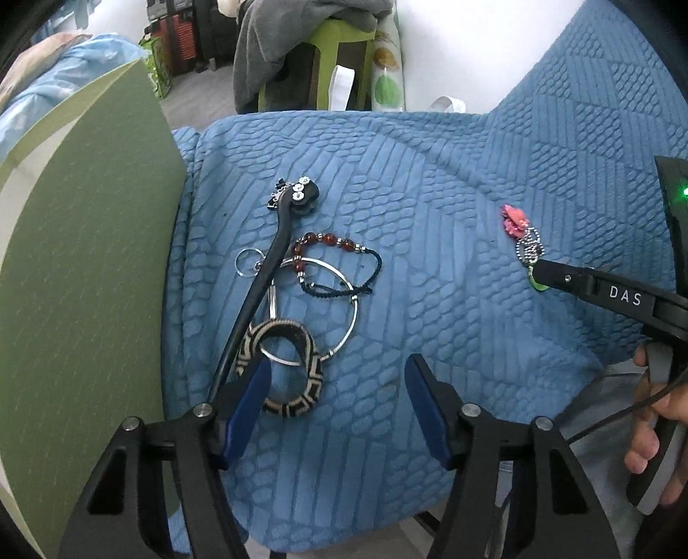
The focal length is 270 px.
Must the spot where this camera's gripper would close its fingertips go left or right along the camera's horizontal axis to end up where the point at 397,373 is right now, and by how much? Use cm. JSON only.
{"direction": "right", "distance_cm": 3.6}

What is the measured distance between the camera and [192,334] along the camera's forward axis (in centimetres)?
12.5

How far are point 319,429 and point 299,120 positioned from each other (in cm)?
25.7

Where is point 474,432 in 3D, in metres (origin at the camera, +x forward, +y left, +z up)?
(0.062, -0.040, -0.042)

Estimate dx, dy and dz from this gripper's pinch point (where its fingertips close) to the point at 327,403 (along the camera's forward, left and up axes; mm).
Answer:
(7, 6, -29)

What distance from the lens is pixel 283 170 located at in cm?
19.2

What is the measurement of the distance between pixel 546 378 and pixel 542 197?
0.624 ft

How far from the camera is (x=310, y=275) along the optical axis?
16.3cm

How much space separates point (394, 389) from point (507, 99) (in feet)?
1.171

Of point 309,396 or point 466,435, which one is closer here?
point 466,435

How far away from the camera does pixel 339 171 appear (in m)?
0.201

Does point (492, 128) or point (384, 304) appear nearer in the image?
point (384, 304)

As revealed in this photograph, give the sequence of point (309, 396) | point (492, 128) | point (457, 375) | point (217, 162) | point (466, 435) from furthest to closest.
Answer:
point (492, 128), point (217, 162), point (457, 375), point (309, 396), point (466, 435)

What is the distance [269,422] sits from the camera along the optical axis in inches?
5.04

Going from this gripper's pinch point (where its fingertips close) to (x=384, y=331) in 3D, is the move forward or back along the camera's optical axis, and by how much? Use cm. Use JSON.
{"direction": "forward", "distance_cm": 2.8}

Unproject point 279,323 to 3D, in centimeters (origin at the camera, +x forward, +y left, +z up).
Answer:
(13.3, 3.0, -1.8)

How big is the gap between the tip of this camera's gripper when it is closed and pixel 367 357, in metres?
0.027

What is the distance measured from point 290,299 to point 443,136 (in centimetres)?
25.7

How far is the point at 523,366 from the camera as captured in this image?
6.51 inches

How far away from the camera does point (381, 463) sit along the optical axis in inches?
5.06

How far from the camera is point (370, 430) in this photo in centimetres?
13.6

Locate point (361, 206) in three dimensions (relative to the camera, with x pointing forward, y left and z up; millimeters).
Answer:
(191, -17, 61)

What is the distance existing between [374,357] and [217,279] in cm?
10.6

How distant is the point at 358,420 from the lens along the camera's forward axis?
13.7 centimetres

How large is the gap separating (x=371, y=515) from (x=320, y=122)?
318 mm

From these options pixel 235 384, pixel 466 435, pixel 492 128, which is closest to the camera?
pixel 466 435

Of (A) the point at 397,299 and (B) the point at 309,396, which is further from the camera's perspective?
(A) the point at 397,299
